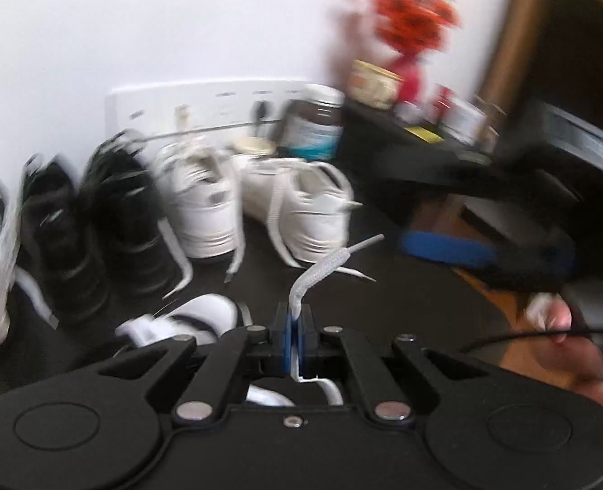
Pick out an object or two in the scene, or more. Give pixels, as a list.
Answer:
- white shoe (198, 313)

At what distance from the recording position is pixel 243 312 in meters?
0.40

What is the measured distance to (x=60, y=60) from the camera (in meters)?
0.34

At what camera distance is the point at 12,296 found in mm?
290

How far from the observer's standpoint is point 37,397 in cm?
5.1

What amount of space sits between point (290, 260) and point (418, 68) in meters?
0.58

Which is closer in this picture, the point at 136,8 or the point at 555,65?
the point at 136,8

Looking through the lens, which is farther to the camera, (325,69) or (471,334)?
(325,69)

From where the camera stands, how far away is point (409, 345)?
91mm

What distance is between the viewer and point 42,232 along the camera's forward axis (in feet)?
0.84

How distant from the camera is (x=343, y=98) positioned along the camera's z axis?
0.67 m

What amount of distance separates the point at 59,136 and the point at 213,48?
0.30 meters

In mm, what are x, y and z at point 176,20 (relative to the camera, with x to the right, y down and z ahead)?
(-199, -359, 428)

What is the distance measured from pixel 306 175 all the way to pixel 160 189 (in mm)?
206

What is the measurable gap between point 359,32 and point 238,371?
0.84 m

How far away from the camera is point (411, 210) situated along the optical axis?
2.117 ft

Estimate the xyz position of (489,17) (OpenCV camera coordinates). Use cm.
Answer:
(85.7, -100.6, 108.4)

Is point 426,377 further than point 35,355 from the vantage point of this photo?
No
